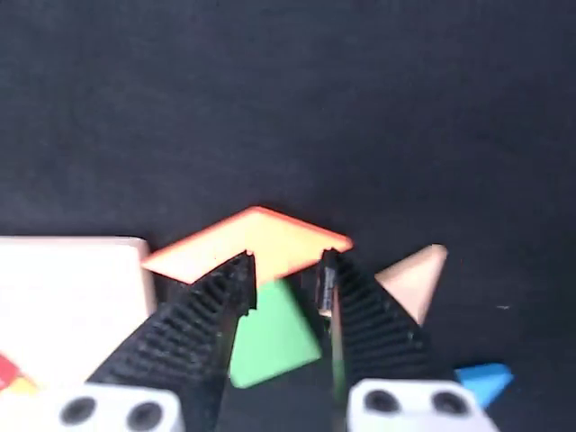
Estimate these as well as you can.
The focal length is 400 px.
Point [457, 189] to the wooden tray @ [73, 288], how far?
A) 14.8 centimetres
B) 7.1 centimetres
C) 10.2 centimetres
A
Point [213, 141] — depth?
A) 14.3 centimetres
B) 40.2 centimetres
C) 67.2 centimetres
D) 24.0 centimetres
A
What distance is there between point [457, 171] and point [297, 409]?
A) 11.4 centimetres
B) 20.5 centimetres
C) 36.7 centimetres
A
What's the spatial distance between point [386, 313] and point [116, 157]?
A) 10.9 centimetres
B) 5.6 centimetres
C) 2.9 centimetres
D) 21.2 centimetres
A
